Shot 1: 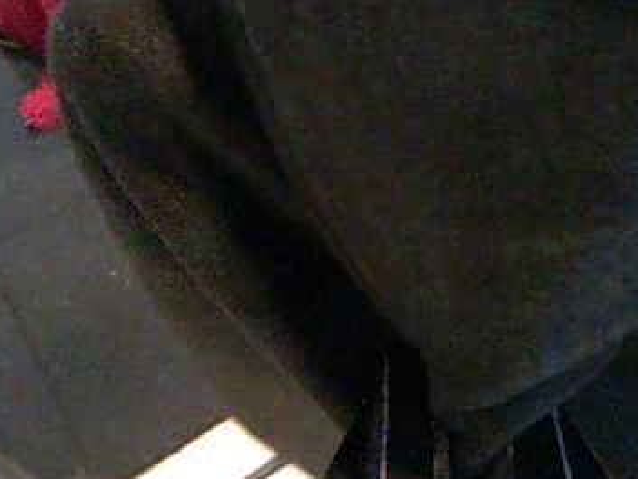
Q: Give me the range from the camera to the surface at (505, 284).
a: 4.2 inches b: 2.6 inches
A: b
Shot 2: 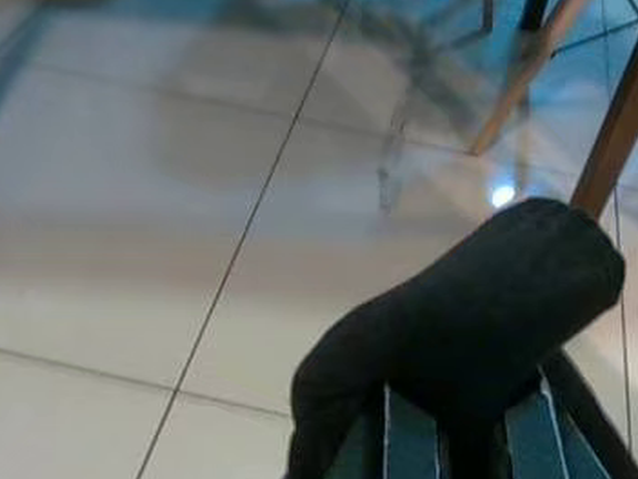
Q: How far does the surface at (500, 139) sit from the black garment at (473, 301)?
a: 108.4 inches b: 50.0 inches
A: b
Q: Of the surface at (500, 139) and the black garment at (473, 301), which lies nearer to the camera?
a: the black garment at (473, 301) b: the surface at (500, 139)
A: a
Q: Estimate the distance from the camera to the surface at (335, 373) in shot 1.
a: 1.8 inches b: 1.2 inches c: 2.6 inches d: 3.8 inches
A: d
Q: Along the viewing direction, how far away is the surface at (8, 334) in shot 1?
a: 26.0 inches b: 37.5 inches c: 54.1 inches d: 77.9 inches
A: b
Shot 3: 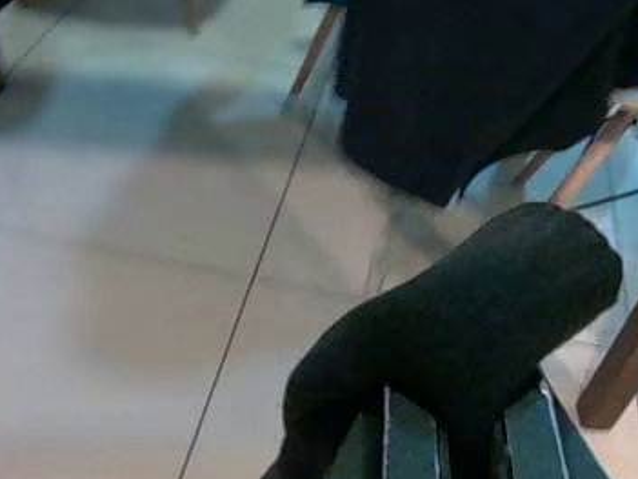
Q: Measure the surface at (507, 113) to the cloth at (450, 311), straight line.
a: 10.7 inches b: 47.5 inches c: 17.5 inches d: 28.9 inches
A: c
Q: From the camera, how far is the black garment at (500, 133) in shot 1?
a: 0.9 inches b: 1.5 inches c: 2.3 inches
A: c
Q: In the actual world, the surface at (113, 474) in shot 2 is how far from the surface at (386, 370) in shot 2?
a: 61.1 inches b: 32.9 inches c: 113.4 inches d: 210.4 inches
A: b
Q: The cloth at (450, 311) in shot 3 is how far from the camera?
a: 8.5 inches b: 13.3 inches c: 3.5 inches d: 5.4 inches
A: c
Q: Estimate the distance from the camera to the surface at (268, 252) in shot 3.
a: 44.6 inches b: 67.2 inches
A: a
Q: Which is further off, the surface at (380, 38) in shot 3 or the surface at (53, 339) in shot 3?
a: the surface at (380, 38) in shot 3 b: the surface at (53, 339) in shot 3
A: b
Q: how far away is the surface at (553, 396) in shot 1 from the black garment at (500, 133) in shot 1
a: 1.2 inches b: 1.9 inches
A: a
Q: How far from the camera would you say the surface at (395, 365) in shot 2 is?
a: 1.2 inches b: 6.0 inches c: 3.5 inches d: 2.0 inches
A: c
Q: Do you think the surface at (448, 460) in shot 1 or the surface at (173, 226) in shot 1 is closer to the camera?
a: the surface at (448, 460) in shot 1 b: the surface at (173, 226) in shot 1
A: a
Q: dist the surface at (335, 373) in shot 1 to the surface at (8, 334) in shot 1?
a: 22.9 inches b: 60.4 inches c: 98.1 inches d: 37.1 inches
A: d
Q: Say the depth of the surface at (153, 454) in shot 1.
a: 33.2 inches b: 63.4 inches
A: a
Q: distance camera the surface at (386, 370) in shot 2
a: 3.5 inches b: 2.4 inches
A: a
